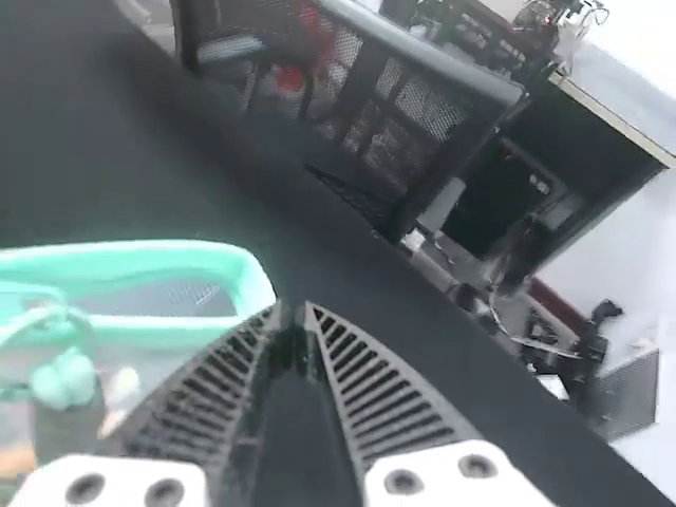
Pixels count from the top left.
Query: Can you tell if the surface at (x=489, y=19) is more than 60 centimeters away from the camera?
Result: yep
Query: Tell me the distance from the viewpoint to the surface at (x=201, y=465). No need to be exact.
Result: 8 centimeters
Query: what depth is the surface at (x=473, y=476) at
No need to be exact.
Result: 8 centimeters
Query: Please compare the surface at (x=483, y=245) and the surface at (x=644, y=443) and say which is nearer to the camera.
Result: the surface at (x=644, y=443)
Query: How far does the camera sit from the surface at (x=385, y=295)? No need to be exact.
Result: 47 centimeters
